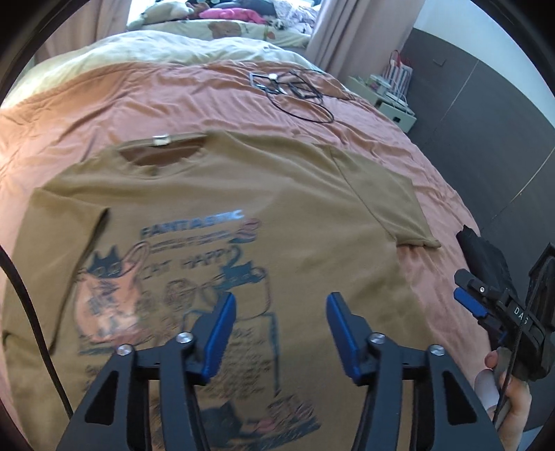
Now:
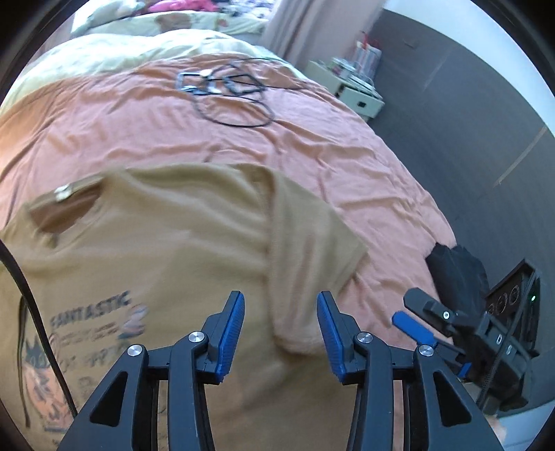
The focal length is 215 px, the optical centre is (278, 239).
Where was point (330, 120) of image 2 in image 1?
[376, 126]
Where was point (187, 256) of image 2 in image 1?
[291, 193]
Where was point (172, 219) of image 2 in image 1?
[275, 169]
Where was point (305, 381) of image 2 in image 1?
[384, 296]
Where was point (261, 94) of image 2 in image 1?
[319, 99]
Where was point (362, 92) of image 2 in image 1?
[397, 108]
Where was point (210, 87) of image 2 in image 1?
[279, 88]
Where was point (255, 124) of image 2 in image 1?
[321, 120]
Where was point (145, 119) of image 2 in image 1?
[230, 103]
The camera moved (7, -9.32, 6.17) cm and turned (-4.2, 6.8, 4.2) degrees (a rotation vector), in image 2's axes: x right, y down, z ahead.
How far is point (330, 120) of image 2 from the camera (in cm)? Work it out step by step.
Same point in image 1: (376, 126)
Lens distortion: too large to triangulate
Depth by eye ≈ 46.0 cm
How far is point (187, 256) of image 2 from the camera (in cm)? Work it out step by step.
Same point in image 1: (291, 193)
Lens distortion: too large to triangulate
Depth by eye ≈ 19.7 cm
